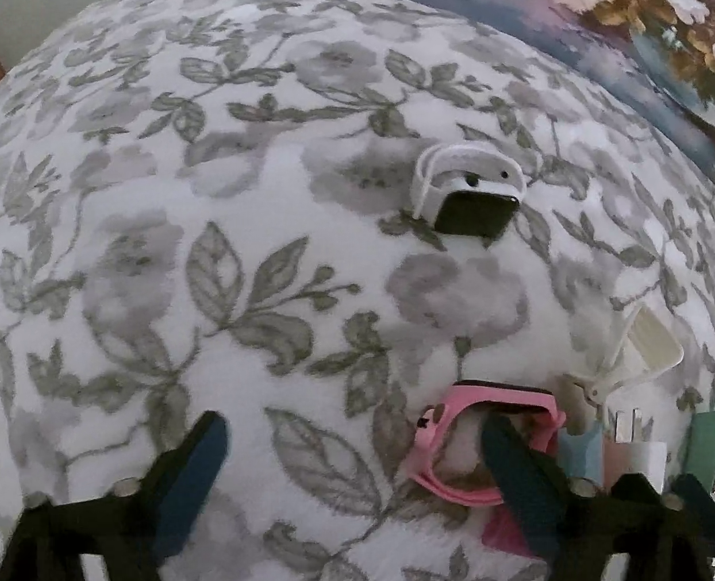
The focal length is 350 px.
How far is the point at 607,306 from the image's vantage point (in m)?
0.159

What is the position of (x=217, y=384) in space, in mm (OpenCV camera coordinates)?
(-56, 37, 131)

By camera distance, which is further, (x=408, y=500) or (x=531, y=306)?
(x=531, y=306)

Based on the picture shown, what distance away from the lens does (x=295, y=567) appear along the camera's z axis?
0.106 m

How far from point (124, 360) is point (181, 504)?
89mm

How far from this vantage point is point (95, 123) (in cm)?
17.9

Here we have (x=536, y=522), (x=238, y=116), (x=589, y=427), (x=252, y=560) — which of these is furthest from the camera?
(x=238, y=116)

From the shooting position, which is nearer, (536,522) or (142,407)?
(536,522)

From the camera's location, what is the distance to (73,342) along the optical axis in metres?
0.129

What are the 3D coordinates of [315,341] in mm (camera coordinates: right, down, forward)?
(-17, 20, 141)

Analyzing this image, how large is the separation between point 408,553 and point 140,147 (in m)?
0.253

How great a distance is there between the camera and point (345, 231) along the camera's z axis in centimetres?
15.9

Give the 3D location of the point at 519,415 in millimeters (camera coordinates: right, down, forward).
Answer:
(71, 53, 135)

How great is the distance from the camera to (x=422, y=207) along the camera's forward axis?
0.156 meters

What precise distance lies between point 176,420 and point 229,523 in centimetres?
4.7

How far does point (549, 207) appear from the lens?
176 millimetres

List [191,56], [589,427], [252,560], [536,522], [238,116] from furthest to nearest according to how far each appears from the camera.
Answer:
[191,56] > [238,116] > [589,427] > [252,560] > [536,522]

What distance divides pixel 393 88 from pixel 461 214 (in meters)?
0.112

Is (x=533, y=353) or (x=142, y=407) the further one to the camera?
(x=533, y=353)

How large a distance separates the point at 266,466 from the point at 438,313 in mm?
95

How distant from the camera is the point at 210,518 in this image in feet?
0.363

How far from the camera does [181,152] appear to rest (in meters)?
0.170

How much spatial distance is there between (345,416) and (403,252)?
7.6cm
